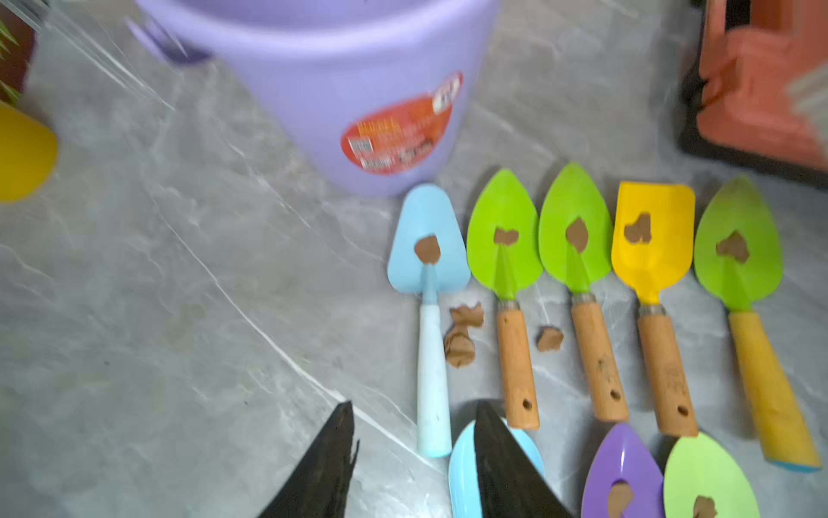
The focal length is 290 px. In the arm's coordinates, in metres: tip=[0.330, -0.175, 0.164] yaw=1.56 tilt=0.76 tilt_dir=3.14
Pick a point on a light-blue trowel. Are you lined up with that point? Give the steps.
Light-blue trowel: at (427, 263)
Spot straight below the gripper: (414, 377)
Offset right in the image ~ 0.013 m
Offset up in the image ~ 0.090 m
Image right, in the arm's axes = (cos(yaw), sin(yaw)) = (cos(1.56), sin(1.56)) = (0.011, 1.000)
Image up, in the arm's axes = (-sin(yaw), cos(yaw)) = (-1.000, 0.011)
Move = offset right * image right + offset up * image up = 0.013 * (0.011, 1.000) + 0.090 * (-1.000, 0.011) = (-0.090, 0.014) m
Target = tip + move = (0.330, -0.175) + (-0.090, 0.014) = (0.240, -0.161) m
Distance to move = sqrt((-0.090)**2 + 0.014**2) = 0.091 m
Lined up (within 0.02 m)? 0.091 >= 0.02, so no
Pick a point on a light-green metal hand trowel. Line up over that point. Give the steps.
Light-green metal hand trowel: at (576, 223)
Spot straight below the gripper: (414, 377)
Offset right in the image ~ 0.150 m
Offset up in the image ~ 0.123 m
Image right, in the arm's axes = (cos(yaw), sin(yaw)) = (cos(1.56), sin(1.56)) = (0.011, 1.000)
Image up, in the arm's axes = (-sin(yaw), cos(yaw)) = (-1.000, 0.011)
Move = offset right * image right + offset up * image up = 0.150 * (0.011, 1.000) + 0.123 * (-1.000, 0.011) = (-0.121, 0.151) m
Target = tip + move = (0.330, -0.175) + (-0.121, 0.151) = (0.209, -0.024) m
Distance to move = sqrt((-0.121)**2 + 0.151**2) = 0.193 m
Lined up already (within 0.02 m)? 0.193 >= 0.02, so no
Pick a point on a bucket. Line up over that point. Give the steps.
Bucket: at (360, 72)
Spot straight below the gripper: (414, 377)
Offset right in the image ~ -0.021 m
Offset up in the image ~ 0.128 m
Image right, in the arm's axes = (cos(yaw), sin(yaw)) = (cos(1.56), sin(1.56)) = (0.011, 1.000)
Image up, in the arm's axes = (-sin(yaw), cos(yaw)) = (-1.000, 0.011)
Move = offset right * image right + offset up * image up = -0.021 * (0.011, 1.000) + 0.128 * (-1.000, 0.011) = (-0.128, -0.020) m
Target = tip + move = (0.330, -0.175) + (-0.128, -0.020) = (0.202, -0.195) m
Distance to move = sqrt((-0.128)**2 + (-0.020)**2) = 0.130 m
Lined up already (within 0.02 m)? 0.130 >= 0.02, so no
